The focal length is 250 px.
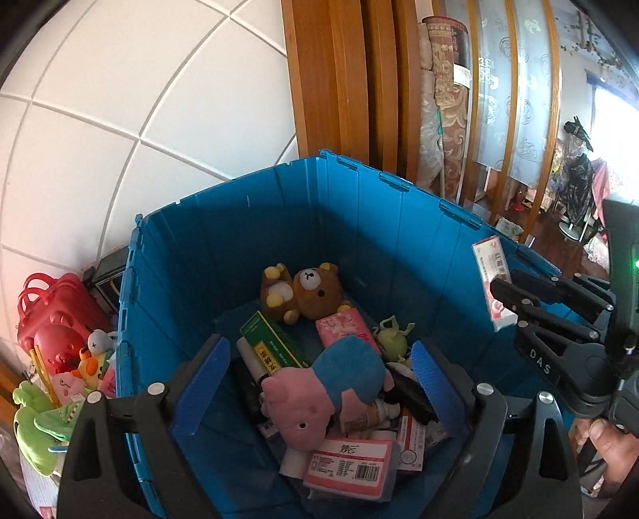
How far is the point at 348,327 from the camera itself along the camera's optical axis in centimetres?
44.2

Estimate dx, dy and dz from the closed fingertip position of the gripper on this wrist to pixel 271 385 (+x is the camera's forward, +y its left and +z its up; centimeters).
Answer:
(14.6, 5.8, -10.8)

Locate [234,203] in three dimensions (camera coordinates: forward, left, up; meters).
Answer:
(0.441, 0.161, 0.126)

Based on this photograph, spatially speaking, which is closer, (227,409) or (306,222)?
(227,409)

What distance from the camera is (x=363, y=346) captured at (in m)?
0.341

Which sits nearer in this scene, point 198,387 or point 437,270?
point 198,387

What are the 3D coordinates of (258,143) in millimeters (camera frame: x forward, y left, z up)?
(632, 175, 364)

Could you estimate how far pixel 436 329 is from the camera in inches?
13.82

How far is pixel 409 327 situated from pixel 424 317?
3.9cm

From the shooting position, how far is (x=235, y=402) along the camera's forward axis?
33.8cm

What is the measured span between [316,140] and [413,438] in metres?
0.717

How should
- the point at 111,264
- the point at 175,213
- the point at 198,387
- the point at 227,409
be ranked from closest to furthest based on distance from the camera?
the point at 198,387, the point at 227,409, the point at 175,213, the point at 111,264

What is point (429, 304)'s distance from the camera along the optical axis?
352mm

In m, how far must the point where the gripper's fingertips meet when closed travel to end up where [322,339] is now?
0.322

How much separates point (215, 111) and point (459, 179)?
1.041 metres

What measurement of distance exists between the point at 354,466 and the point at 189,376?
274mm

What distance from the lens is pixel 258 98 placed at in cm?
54.9

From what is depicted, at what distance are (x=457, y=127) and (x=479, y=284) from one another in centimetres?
89.6

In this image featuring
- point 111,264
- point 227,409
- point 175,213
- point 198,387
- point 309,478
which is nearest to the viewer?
point 198,387

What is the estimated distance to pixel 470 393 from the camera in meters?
0.067

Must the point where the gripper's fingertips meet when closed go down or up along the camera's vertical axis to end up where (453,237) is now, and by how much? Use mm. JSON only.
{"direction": "up", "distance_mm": 75}

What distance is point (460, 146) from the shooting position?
846mm

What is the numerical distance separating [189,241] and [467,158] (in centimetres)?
125.9

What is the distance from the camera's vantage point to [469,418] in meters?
0.059

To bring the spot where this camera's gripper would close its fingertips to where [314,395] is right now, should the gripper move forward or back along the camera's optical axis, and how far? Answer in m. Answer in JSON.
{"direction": "forward", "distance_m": 0.151}

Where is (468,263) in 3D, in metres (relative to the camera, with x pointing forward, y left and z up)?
(0.267, -0.188, 0.007)

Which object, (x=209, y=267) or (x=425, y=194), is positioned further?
(x=209, y=267)
